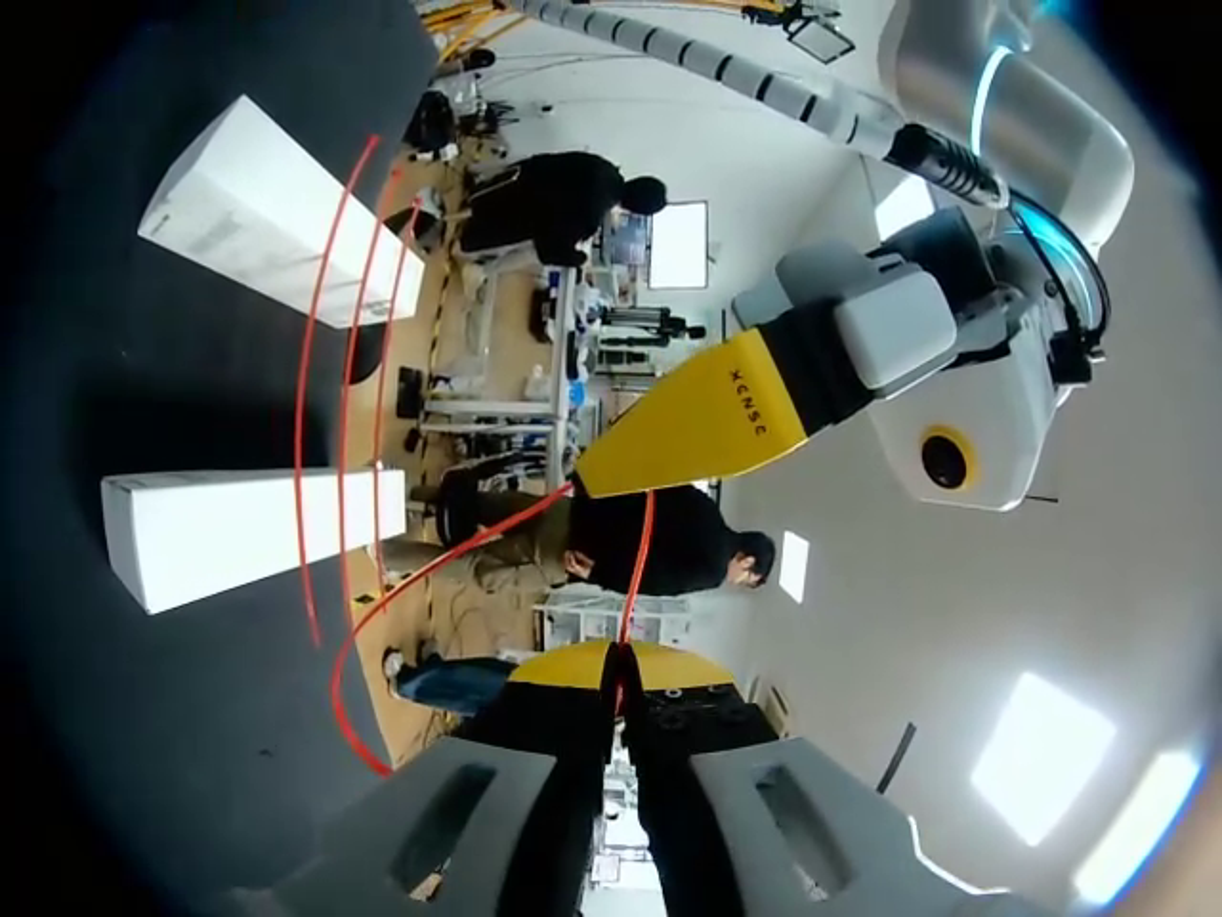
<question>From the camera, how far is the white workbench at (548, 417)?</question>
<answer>Approximately 184.4 cm.</answer>
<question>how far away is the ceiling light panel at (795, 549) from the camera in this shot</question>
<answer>Approximately 346.3 cm.</answer>
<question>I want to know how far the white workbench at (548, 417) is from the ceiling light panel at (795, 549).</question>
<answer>Approximately 272.9 cm.</answer>
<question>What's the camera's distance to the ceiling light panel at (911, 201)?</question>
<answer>Approximately 148.3 cm.</answer>
